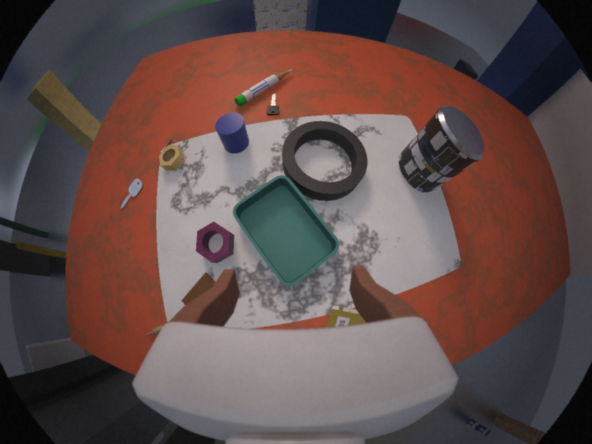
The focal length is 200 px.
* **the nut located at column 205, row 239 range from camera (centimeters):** 21
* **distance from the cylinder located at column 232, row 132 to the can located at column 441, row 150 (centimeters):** 23
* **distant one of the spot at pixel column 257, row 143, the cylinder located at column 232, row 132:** spot at pixel column 257, row 143
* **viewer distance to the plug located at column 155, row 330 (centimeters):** 18
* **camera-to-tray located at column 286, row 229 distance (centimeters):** 23
